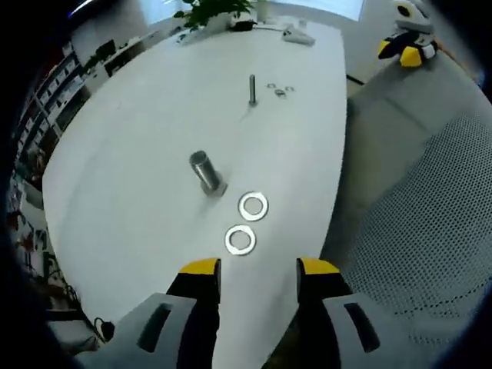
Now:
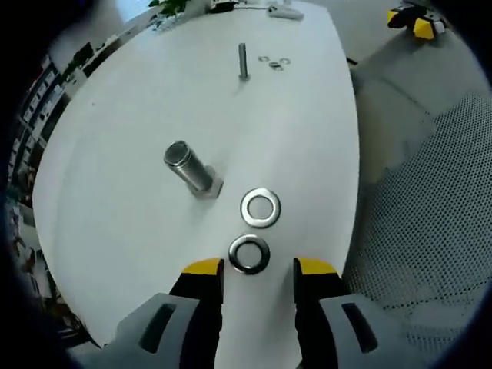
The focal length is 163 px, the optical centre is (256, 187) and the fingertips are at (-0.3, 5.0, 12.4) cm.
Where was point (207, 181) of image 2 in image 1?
[216, 182]
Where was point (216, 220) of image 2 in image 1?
[218, 213]
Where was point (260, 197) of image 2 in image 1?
[254, 198]
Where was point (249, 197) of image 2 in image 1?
[245, 198]
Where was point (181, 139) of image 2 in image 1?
[201, 149]
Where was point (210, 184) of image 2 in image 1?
[217, 185]
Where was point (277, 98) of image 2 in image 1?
[277, 123]
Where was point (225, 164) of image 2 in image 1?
[230, 171]
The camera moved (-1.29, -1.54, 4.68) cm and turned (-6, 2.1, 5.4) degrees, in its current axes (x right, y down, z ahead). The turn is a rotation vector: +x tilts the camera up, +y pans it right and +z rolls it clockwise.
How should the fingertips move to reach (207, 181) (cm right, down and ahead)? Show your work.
Same point in image 1: (216, 182)
Lens distortion: small
With the camera's turn undone = (216, 182) rotated by (6, -2.1, -5.4) degrees = (208, 169)
Disparity in y = 169 − 181 = -12 px
Pixels from centre = 169 − 187 = -18 px
Depth = (focal length × move down − pixels from centre × move ahead) ÷ disparity = (163 × (-1.54) − (-18) × 4.68) ÷ (-12) = (-251.02 − (-84.24)) ÷ (-12) = -166.78 ÷ (-12) = 13.9 cm
Right of the camera = (x − centre x) × depth ÷ focal length = (207 − 256) × 13.9 ÷ 163 = -4.2 cm
Down from the camera = (y − centre y) × depth ÷ focal length = (181 − 187) × 13.9 ÷ 163 = -0.5 cm
Offset = (right, down, depth) − fingertips = (-4.2, -0.5, 13.9) − (-0.3, 5.0, 12.4) = (-3.9, -5.5, 1.5) cm
Would the fingertips close on that exact spot? no
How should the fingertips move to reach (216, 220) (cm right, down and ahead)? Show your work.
Same point in image 1: (218, 213)
Lens distortion: small
With the camera's turn undone = (218, 213) rotated by (6, -2.1, -5.4) degrees = (214, 200)
Disparity in y = 200 − 220 = -20 px
Pixels from centre = 200 − 187 = 13 px
Depth = (focal length × move down − pixels from centre × move ahead) ÷ disparity = (163 × (-1.54) − 13 × 4.68) ÷ (-20) = (-251.02 − 60.84) ÷ (-20) = -311.86 ÷ (-20) = 15.6 cm
Right of the camera = (x − centre x) × depth ÷ focal length = (216 − 256) × 15.6 ÷ 163 = -3.8 cm
Down from the camera = (y − centre y) × depth ÷ focal length = (220 − 187) × 15.6 ÷ 163 = 3.2 cm
Offset = (right, down, depth) − fingertips = (-3.8, 3.2, 15.6) − (-0.3, 5.0, 12.4) = (-3.5, -1.8, 3.2) cm
Would the fingertips close on that exact spot? no
